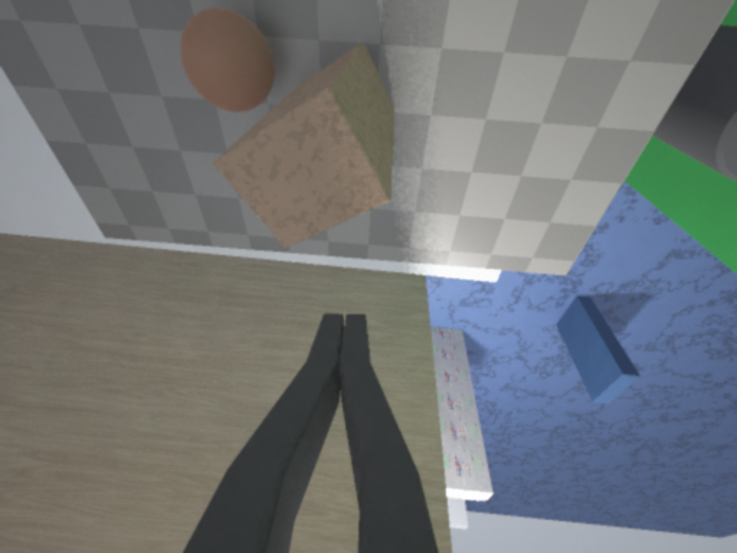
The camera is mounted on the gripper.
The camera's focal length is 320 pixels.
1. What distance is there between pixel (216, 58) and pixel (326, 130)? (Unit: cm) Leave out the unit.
12.0
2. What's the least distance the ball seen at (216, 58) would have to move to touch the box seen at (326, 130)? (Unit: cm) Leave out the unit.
1.1
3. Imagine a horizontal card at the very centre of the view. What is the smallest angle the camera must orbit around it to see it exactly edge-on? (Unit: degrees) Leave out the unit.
48
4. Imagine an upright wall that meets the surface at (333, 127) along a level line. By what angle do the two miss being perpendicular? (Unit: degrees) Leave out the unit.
0
